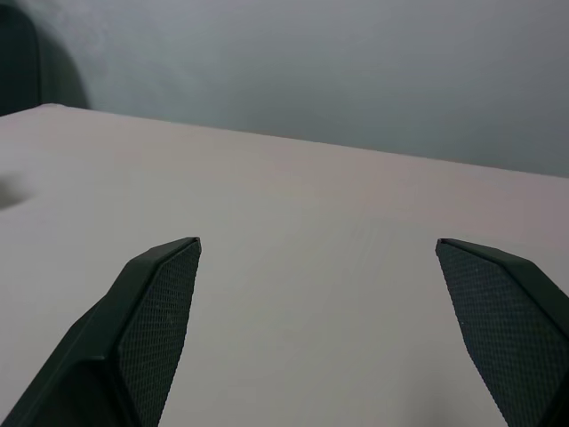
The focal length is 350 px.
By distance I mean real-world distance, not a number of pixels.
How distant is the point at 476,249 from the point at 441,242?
15 mm

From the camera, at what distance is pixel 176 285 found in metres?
0.082

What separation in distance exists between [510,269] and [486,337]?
0.017 metres

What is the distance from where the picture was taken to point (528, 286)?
0.069 m

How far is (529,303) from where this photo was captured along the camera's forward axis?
0.216ft

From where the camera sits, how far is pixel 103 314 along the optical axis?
6.2 cm

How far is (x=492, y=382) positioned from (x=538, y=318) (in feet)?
0.073

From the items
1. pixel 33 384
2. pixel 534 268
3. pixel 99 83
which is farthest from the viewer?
pixel 99 83

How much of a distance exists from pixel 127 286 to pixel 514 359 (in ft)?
0.254

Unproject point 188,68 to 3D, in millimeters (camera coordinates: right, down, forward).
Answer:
(-212, -331, 801)

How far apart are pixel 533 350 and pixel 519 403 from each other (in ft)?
0.040

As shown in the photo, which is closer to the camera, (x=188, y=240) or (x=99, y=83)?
(x=188, y=240)

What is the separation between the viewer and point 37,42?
904 mm

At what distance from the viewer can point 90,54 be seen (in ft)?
2.861

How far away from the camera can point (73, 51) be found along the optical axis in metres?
0.886

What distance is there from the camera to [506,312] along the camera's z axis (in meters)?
0.072

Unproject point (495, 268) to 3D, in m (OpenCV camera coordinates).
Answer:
(0.047, 0.012, 0.076)

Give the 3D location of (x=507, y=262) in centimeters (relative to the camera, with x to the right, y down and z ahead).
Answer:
(5.0, 1.1, 7.7)

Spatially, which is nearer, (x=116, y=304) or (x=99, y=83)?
(x=116, y=304)

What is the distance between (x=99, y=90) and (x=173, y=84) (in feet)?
0.755

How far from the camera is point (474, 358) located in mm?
84

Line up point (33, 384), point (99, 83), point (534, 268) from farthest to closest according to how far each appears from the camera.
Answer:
point (99, 83)
point (534, 268)
point (33, 384)
